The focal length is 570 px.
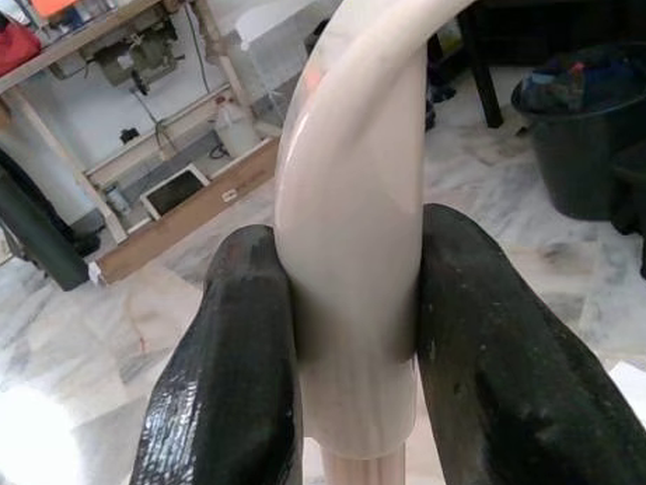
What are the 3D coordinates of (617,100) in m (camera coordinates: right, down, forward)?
(0.545, -0.264, 1.085)

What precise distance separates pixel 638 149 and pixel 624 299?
26.4 cm

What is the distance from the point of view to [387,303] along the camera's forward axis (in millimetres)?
82

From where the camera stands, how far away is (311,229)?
0.244 feet

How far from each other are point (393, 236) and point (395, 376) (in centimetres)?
2.9

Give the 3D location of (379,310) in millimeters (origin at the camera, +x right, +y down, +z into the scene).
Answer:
(8, 10, 82)

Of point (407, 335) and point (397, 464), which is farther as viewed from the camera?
point (397, 464)

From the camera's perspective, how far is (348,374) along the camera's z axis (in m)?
0.090

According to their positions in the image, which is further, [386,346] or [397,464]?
[397,464]

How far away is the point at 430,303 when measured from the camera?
7.9 cm

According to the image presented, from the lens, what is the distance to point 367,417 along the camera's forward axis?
3.89 inches

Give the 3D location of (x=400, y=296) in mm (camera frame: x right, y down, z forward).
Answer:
(11, 8, 82)

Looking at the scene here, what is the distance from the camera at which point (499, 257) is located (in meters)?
0.082

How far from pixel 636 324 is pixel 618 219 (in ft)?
0.848

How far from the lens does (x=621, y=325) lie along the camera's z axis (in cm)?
98.8

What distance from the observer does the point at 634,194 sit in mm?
968

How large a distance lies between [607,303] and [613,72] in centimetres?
45.1

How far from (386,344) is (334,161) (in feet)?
0.105

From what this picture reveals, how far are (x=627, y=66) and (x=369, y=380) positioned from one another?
4.049ft

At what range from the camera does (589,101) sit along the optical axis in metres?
1.121
